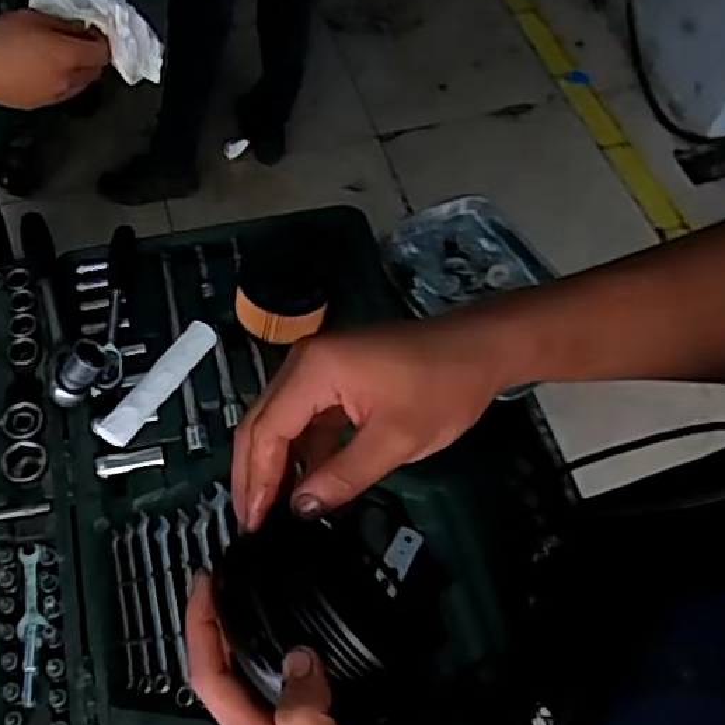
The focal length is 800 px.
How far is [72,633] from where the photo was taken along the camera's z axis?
61.1cm

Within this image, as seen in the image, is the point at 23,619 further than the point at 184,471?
No

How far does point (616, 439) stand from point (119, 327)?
483mm

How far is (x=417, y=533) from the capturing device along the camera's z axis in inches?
28.28

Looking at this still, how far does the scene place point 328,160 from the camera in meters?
2.265

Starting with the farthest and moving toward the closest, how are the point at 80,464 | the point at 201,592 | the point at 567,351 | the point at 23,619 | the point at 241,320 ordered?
the point at 241,320
the point at 80,464
the point at 23,619
the point at 567,351
the point at 201,592

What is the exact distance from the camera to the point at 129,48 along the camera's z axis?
2.380ft

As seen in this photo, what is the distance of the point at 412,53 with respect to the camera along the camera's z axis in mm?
2519

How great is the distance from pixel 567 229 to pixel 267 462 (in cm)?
195.2

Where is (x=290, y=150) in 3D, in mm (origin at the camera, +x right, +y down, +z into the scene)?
(-216, -588, 2270)

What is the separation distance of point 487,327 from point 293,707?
0.198 meters

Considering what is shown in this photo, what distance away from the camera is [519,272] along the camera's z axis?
0.894 metres

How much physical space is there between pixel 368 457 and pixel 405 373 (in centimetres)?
4.3

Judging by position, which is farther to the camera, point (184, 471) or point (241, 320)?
point (241, 320)

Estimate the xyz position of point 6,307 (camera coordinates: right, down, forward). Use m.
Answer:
(-0.367, -0.058, 0.769)

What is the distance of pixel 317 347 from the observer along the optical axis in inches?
15.06

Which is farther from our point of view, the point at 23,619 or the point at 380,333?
the point at 23,619

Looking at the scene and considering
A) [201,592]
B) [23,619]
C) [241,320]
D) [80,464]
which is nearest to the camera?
[201,592]

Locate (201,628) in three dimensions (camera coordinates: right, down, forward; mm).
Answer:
(-78, 128, 370)

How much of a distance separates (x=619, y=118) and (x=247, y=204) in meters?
1.021

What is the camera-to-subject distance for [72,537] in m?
0.654

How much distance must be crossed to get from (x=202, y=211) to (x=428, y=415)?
1.851 m

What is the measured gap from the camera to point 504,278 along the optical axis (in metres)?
0.888
